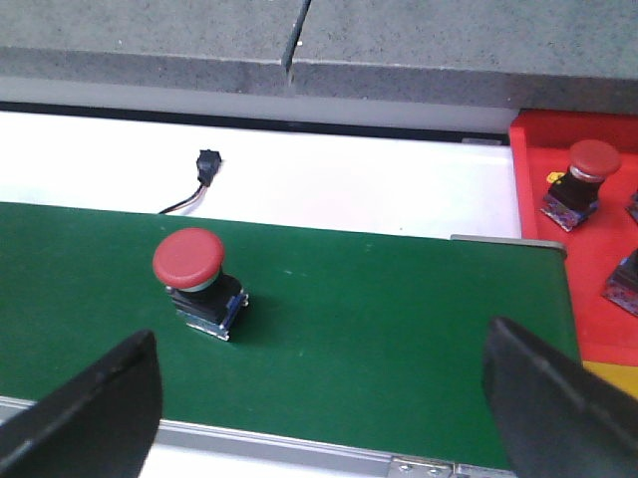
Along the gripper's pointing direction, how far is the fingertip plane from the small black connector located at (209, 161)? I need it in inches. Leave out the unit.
15.0
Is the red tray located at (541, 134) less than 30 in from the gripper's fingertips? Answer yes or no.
yes
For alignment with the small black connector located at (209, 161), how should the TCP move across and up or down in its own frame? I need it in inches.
4.4 to the left / 1.5 down
